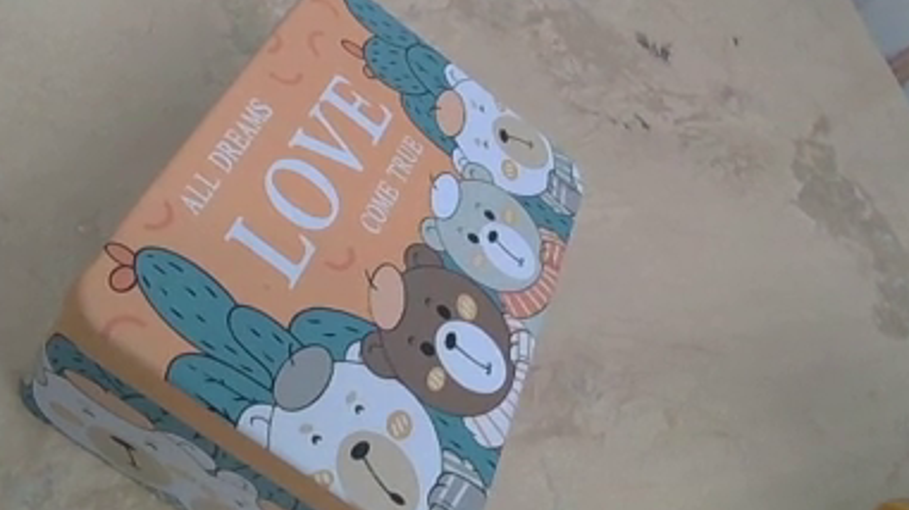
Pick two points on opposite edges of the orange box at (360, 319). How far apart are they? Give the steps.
Physical size ≈ 12.7 cm
Opposite edges: (161, 175), (509, 426)
Apparent size = sqrt((509 - 161)^2 + (426 - 175)^2) = 429 px
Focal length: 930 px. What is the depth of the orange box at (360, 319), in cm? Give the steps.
Distance from the camera = focal length * physical size / apparent size = 930 * 12.7 / 429 = 27.5 cm
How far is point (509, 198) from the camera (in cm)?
33.3
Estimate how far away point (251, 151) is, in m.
0.28
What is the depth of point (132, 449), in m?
0.27
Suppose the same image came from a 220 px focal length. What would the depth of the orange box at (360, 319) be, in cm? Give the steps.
Distance from the camera = focal length * physical size / apparent size = 220 * 12.7 / 429 = 6.5 cm
